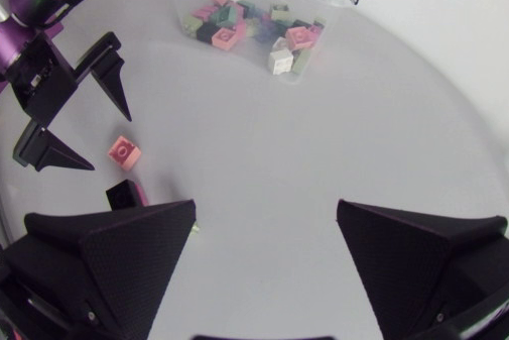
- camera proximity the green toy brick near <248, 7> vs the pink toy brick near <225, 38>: The green toy brick
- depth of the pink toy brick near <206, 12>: 292 mm
